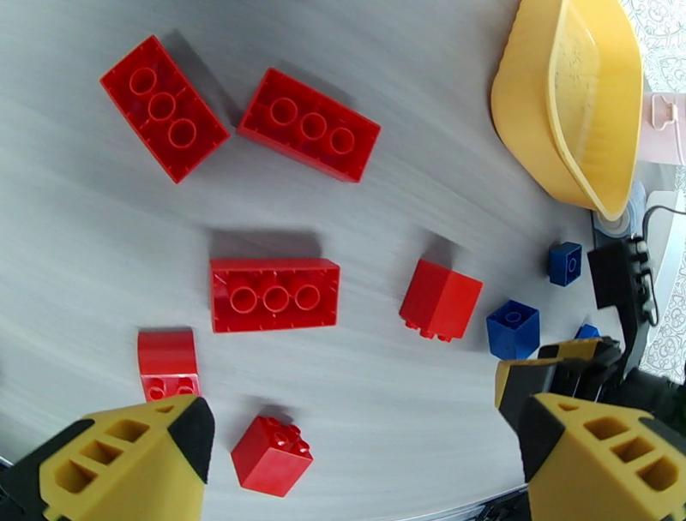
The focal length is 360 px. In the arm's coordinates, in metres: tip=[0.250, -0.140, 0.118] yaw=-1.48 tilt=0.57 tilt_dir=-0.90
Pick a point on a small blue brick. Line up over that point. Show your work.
Small blue brick: pixel (513, 326)
Going straight down, the gripper lands at: (268, 323)
Gap right in the picture ≈ 0.185 m
Gap up in the picture ≈ -0.037 m
Picture right, in the arm's axes = (cos(yaw), sin(yaw)) = (cos(-1.48), sin(-1.48)) = (0.091, -0.996)
Picture up, in the arm's axes = (-sin(yaw), cos(yaw)) = (0.996, 0.091)
Move = gap right · picture right + gap up · picture up = 0.185 · (0.091, -0.996) + (-0.037) · (0.996, 0.091) = (-0.020, -0.188) m
New position = tip + move = (0.250, -0.140) + (-0.020, -0.188) = (0.230, -0.328) m
Length of the move = √((-0.020)² + (-0.188)²) = 0.189 m
Lined up before moving (within 0.02 m)? 0.189 ≥ 0.02, so no
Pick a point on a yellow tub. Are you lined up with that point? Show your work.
Yellow tub: pixel (568, 84)
Going straight down, the gripper lands at: (268, 323)
Gap right in the picture ≈ 0.284 m
Gap up in the picture ≈ 0.180 m
Picture right, in the arm's axes = (cos(yaw), sin(yaw)) = (cos(-1.48), sin(-1.48)) = (0.091, -0.996)
Picture up, in the arm's axes = (-sin(yaw), cos(yaw)) = (0.996, 0.091)
Move = gap right · picture right + gap up · picture up = 0.284 · (0.091, -0.996) + 0.180 · (0.996, 0.091) = (0.205, -0.266) m
New position = tip + move = (0.250, -0.140) + (0.205, -0.266) = (0.455, -0.406) m
Length of the move = √(0.205² + (-0.266)²) = 0.336 m
Lined up (within 0.02 m)? 0.336 ≥ 0.02, so no
